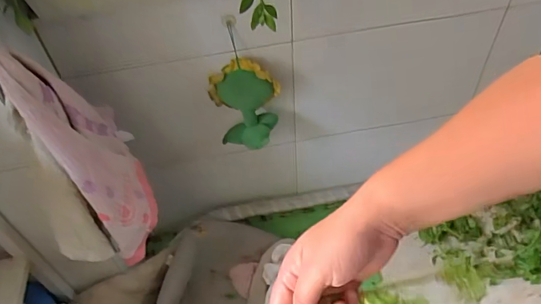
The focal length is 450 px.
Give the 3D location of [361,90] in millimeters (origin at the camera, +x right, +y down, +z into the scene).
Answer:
(219, -148, 1089)

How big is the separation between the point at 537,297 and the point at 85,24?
1244 millimetres

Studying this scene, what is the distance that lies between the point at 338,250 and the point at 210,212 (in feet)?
3.145

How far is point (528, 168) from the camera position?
1.027 feet

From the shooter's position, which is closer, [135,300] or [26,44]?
[26,44]

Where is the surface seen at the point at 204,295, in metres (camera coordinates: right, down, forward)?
(-0.164, 0.357, 1.125)

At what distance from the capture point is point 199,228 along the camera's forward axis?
1165mm

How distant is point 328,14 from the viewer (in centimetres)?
89.5

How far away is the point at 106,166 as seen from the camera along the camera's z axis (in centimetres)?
77.1

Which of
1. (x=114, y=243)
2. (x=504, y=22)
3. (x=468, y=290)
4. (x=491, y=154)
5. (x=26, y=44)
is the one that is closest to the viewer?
(x=491, y=154)

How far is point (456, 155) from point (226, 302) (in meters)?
0.910

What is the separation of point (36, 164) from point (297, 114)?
585 mm

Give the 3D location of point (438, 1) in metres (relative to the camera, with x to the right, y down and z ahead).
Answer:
(0.346, -0.310, 0.932)

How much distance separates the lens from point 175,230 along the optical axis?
132.3 cm

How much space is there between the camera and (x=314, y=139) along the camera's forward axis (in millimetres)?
1195

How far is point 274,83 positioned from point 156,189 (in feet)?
1.496

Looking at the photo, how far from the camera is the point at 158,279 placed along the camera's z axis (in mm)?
1080

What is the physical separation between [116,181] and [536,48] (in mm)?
990

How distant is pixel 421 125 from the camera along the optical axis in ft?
3.907

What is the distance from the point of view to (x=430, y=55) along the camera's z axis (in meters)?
1.052

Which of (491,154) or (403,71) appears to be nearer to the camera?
(491,154)

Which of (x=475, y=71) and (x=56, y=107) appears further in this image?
(x=475, y=71)

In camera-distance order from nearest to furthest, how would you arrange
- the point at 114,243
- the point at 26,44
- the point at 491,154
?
1. the point at 491,154
2. the point at 26,44
3. the point at 114,243
